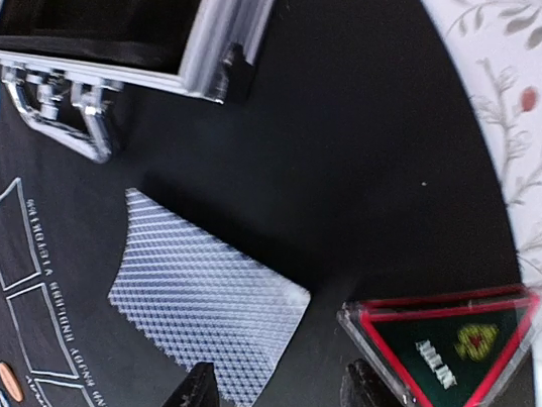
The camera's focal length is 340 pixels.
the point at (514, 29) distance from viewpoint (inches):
3.0
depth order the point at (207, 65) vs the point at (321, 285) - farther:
point at (321, 285)
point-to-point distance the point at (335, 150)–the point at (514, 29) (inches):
2.8
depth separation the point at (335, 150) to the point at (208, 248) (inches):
0.9
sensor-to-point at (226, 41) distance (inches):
3.6
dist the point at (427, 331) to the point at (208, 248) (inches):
3.3
